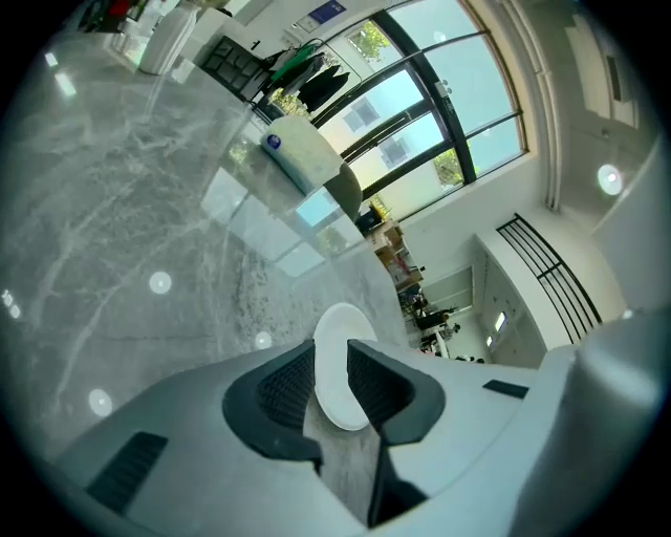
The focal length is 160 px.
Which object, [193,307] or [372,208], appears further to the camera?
[372,208]

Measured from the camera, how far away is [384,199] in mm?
3096

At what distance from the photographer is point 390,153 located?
2507mm

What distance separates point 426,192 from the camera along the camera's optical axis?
9.430ft

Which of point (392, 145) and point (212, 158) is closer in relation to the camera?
point (212, 158)

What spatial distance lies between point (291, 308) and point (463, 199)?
3894 mm

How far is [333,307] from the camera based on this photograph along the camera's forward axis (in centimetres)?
19.1

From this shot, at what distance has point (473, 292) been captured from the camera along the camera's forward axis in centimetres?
424.7

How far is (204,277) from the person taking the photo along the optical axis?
0.096 meters

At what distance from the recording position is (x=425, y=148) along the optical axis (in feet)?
7.661

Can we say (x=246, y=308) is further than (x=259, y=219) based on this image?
No

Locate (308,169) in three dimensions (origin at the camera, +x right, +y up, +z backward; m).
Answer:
(-0.044, 0.165, -0.248)

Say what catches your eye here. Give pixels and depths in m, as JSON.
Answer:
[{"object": "plate", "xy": [341, 367], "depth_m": 0.168}]

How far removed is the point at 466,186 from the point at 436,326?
399.0 centimetres

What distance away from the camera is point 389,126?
2152 mm

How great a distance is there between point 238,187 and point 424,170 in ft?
11.678

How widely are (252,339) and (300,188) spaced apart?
0.854 ft

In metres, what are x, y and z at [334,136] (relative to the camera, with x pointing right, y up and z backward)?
(0.014, 2.284, -2.372)
